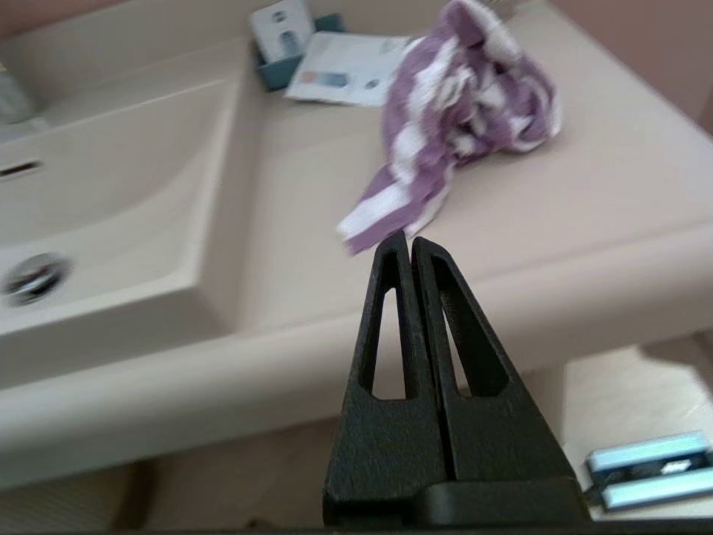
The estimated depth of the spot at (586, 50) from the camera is 46.3 cm.
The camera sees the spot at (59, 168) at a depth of 58.8 cm.
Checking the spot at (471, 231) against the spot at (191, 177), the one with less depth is the spot at (471, 231).
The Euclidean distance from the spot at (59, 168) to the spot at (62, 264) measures 11.7 cm.
